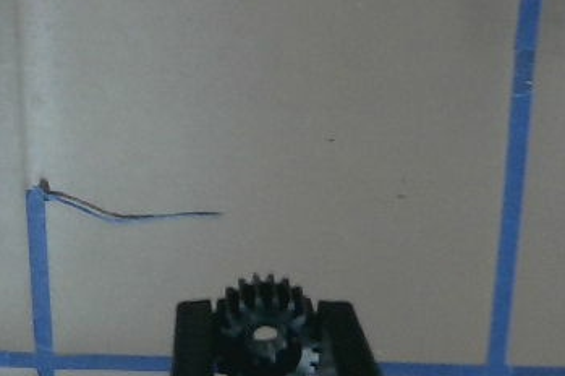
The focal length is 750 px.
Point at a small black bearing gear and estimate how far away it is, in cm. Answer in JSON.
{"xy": [264, 316], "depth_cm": 14.7}
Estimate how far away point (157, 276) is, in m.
0.406
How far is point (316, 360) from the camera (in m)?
0.136
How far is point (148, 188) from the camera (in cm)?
39.6
